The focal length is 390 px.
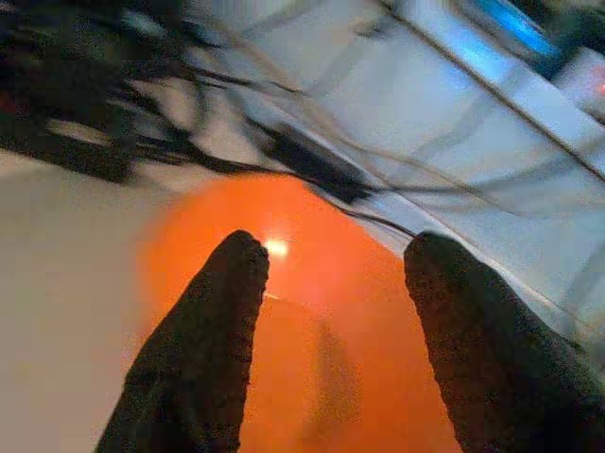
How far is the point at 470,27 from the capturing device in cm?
41.0

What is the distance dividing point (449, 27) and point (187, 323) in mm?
457

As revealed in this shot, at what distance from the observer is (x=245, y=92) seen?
47.9 centimetres

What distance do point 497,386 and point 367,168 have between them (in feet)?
1.49

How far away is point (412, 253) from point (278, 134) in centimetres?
37.0

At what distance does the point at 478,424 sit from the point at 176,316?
0.187 ft

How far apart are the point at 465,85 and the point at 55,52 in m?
0.40

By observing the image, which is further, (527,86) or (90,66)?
(527,86)

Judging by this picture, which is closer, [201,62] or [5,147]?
[5,147]

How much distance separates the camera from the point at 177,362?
0.06 meters

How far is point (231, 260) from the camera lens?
0.279ft

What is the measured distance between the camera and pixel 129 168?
0.856 ft

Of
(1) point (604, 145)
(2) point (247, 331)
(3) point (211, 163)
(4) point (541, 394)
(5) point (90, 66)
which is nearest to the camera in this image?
(4) point (541, 394)

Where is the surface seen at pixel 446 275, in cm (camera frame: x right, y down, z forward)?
(3.0, 1.0, 8.0)

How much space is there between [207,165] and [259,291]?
26.9 cm

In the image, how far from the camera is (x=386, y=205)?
0.51 m

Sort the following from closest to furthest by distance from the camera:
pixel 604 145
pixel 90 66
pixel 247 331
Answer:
pixel 247 331 < pixel 90 66 < pixel 604 145

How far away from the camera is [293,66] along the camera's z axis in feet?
1.54

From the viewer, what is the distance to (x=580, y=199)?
462mm

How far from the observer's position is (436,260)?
0.09 m

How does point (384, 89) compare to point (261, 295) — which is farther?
point (384, 89)

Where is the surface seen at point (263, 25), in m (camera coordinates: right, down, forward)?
(-0.050, -0.246, 0.454)

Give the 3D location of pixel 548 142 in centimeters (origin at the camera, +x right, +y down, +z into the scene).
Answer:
(28.6, -10.4, 44.2)
